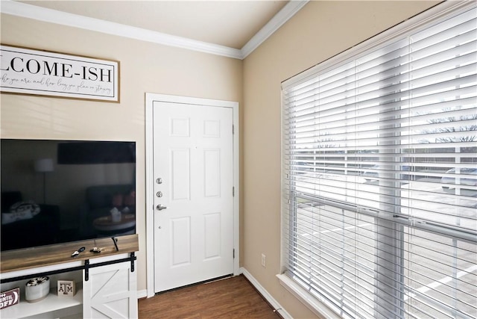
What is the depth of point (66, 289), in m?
1.793
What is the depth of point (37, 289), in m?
1.738
